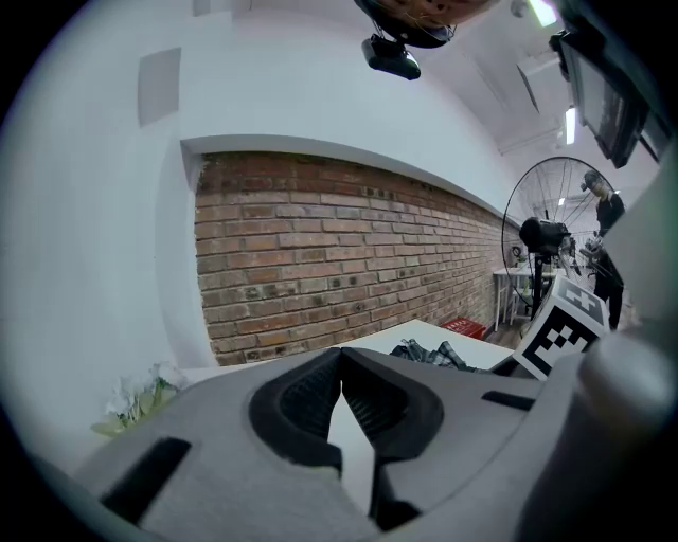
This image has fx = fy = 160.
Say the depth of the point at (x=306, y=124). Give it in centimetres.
43.1 cm
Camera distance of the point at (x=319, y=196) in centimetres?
61.5 cm
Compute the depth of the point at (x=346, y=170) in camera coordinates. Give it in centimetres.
66.3 cm
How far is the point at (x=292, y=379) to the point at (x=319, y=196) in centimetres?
65.6 cm
